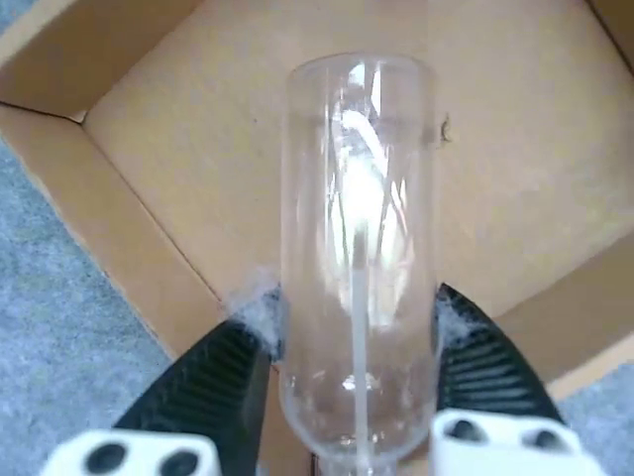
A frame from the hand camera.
Query: Say which is nearer to the lens: the point at (43, 460) or the point at (246, 98).
Result: The point at (246, 98).
Query: Say which is nearer to the lens: the point at (376, 328) or the point at (112, 291).
Result: The point at (376, 328).
Query: Has the point at (148, 308) got more than 6 centimeters of space between it and the camera?
Result: Yes.
Query: Give me the depth of the point at (343, 52). Give it in centimetres.
Result: 13.4 centimeters.
Query: Find the distance between the point at (497, 171) and the camera. Give it in centimetres.
Result: 13.7 centimeters.
